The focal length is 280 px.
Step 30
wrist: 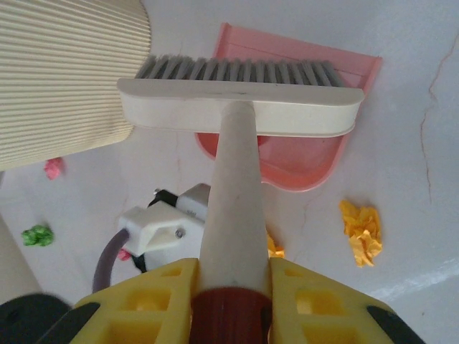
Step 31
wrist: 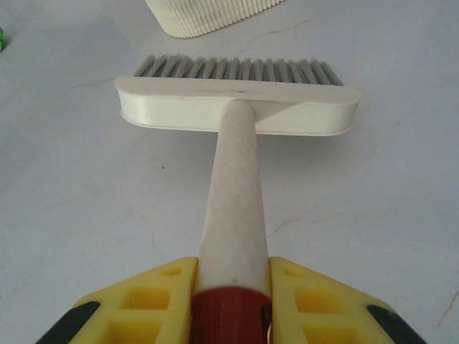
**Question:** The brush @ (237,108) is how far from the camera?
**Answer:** 15.7 centimetres

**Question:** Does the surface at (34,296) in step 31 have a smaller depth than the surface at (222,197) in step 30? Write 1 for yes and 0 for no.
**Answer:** 0

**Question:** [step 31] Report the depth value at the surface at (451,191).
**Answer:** 18.5 centimetres

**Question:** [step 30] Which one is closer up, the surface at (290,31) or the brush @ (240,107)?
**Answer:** the brush @ (240,107)

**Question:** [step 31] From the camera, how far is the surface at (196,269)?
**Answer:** 8.7 centimetres

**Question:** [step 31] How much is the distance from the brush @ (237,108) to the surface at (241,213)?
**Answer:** 7.8 centimetres

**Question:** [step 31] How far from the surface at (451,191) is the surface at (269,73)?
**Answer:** 14.5 centimetres

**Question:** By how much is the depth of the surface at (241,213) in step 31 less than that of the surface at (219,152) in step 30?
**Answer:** 3.1 centimetres

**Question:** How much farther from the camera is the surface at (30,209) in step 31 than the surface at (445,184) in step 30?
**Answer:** 6.8 centimetres

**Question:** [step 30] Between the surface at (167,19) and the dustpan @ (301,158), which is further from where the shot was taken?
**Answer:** the surface at (167,19)

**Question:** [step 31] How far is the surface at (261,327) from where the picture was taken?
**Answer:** 7.1 centimetres

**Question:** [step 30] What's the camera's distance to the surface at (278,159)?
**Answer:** 27.9 centimetres

